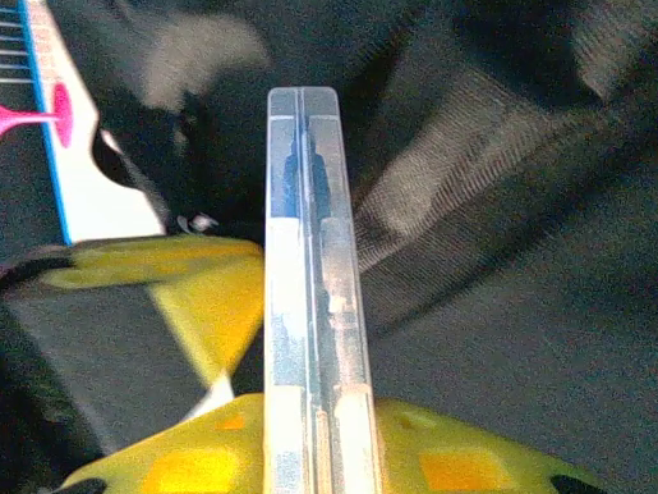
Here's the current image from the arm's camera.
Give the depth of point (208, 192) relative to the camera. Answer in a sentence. From the viewpoint of this photo, point (208, 192) is 214 millimeters away.
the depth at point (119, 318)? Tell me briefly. The depth at point (119, 318) is 130 millimeters.
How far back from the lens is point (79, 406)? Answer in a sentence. The distance from the camera to point (79, 406) comes out to 134 millimeters.
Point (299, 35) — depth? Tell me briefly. Along the camera's viewing axis, point (299, 35) is 146 millimeters out.
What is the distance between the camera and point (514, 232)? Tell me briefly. Point (514, 232) sits 132 millimeters from the camera.
